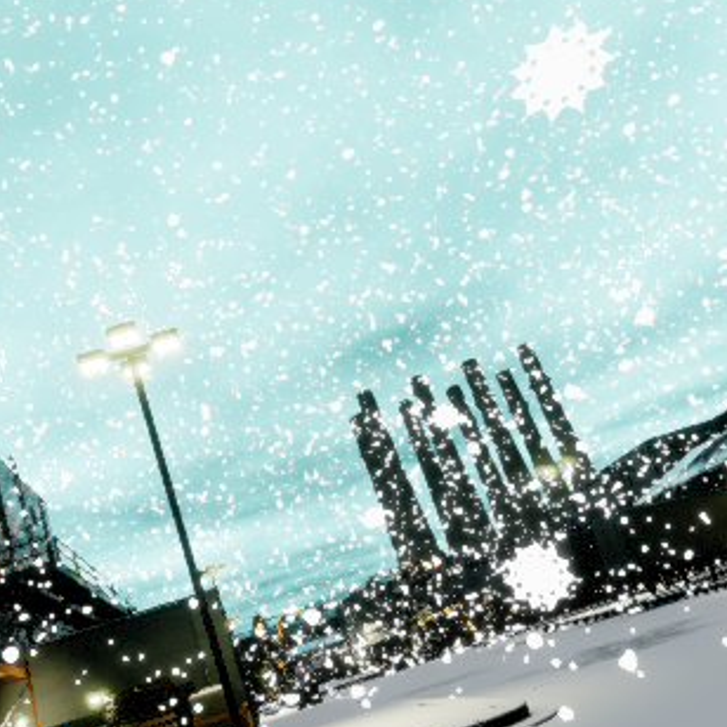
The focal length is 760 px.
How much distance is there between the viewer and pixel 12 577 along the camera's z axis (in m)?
23.9

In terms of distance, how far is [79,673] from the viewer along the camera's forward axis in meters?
21.5

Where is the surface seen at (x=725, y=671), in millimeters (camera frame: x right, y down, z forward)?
(4853, 4312, 10830)

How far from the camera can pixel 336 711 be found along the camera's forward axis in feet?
87.9

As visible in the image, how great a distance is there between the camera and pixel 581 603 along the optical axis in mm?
81965

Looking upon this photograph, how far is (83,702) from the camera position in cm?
2115

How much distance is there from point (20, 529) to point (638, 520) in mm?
28885

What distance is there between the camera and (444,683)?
1109 inches

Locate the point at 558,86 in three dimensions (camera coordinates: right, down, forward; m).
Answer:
(0.33, -0.48, 1.50)

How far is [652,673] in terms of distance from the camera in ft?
42.2

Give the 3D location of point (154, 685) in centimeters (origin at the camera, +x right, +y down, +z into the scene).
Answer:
(-650, 1008, 2167)

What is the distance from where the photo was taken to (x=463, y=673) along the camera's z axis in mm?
30583

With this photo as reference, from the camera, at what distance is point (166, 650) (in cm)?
2218

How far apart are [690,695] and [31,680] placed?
19180mm
